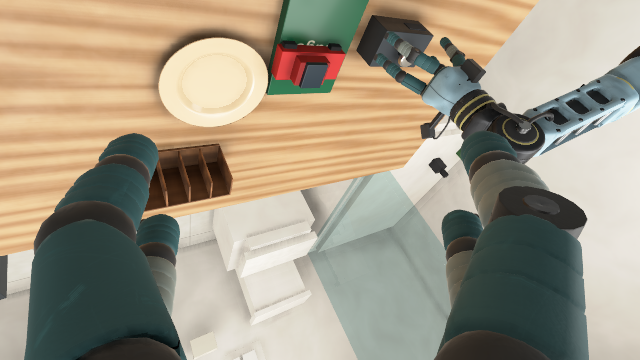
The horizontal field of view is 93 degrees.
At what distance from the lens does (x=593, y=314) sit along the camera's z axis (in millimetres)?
2020

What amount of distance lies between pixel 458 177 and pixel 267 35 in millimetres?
2507

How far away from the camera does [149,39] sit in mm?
471

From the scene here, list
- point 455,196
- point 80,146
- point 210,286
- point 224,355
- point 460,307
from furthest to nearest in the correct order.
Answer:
point 455,196, point 210,286, point 224,355, point 80,146, point 460,307

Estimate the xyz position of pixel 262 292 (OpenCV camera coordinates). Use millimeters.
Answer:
(-448, 877, 2389)

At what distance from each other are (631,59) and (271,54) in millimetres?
572

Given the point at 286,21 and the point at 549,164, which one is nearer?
the point at 286,21

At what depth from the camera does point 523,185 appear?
0.259ft

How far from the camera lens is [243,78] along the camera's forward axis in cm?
59.9

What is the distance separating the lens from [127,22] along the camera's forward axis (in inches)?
17.33

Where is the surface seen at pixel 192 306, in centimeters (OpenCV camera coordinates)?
(-100.5, 99.7, 241.7)

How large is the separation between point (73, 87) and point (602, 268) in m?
2.707

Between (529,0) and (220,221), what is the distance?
212.8 cm

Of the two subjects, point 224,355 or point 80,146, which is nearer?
point 80,146

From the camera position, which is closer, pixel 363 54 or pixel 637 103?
pixel 637 103

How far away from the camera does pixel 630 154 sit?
1.737 metres

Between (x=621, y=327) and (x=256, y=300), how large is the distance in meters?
2.400

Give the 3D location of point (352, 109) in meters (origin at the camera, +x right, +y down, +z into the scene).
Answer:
(0.090, -0.195, 0.847)

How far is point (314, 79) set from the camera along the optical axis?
1.907ft

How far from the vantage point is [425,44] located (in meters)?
0.675

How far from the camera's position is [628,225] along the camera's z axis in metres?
1.797

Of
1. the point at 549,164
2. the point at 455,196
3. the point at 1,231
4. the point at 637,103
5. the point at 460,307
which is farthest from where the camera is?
the point at 455,196

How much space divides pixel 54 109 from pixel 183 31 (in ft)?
0.795
